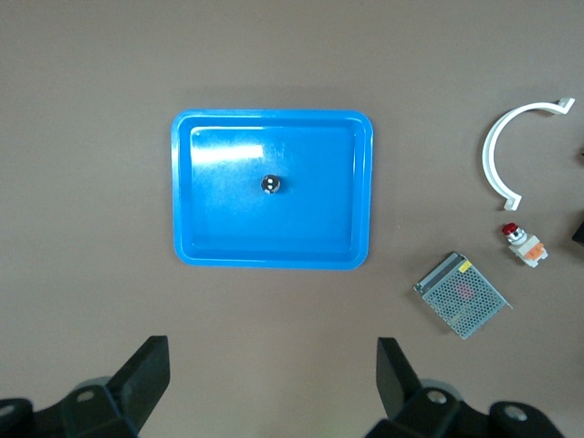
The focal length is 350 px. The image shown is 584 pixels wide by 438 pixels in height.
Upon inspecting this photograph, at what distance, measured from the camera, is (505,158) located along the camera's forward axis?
0.60 metres

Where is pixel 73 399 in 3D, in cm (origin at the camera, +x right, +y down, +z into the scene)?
(-6.5, 5.2, 10.3)

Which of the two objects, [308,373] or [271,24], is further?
[308,373]

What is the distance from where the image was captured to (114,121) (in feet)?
2.02

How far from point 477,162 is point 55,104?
0.74m

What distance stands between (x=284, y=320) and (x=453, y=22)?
588 millimetres

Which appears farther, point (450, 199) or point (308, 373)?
point (308, 373)

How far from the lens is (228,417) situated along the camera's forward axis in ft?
2.24

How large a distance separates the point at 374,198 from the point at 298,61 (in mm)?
265

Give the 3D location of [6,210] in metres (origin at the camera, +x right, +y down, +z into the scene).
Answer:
(-0.527, -0.023, 0.641)

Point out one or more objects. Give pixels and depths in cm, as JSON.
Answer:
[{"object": "blue tray", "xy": [211, 229], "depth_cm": 63.4}]

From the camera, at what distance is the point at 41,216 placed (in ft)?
2.10

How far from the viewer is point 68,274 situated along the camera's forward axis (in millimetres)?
654

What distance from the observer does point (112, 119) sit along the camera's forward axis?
2.014 ft

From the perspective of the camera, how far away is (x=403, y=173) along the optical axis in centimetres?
61.1

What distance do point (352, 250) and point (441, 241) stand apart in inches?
6.27

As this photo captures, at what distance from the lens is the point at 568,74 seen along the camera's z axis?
0.58 metres

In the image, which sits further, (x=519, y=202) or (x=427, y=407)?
(x=519, y=202)
